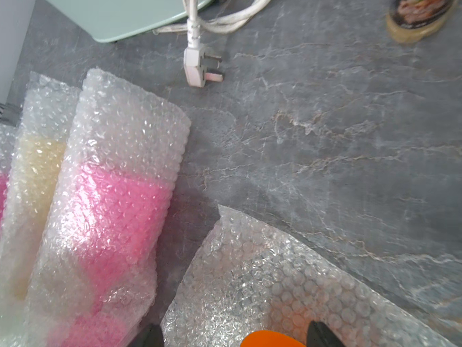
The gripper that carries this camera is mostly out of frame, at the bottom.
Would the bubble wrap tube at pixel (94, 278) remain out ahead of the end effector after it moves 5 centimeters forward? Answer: yes
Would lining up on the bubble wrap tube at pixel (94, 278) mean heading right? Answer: no
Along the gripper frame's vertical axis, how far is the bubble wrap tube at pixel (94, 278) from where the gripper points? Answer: 6.4 centimeters down
